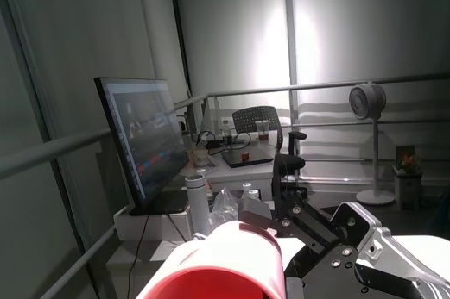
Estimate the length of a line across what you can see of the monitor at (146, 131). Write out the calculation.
Actual size ~ 36.0 cm
Opposite edges: (130, 79), (164, 185)
Size in the image = sqrt((164 - 130)**2 + (185 - 79)**2) = 111 px
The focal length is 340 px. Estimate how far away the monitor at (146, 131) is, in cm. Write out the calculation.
Depth = focal length * actual size / size in the image = 340 * 36.0 / 111 = 110.3 cm
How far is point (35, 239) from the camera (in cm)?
110.1
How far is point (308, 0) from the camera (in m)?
2.937
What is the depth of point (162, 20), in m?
2.793
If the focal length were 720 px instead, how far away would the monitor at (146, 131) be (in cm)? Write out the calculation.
Depth = focal length * actual size / size in the image = 720 * 36.0 / 111 = 233.5 cm
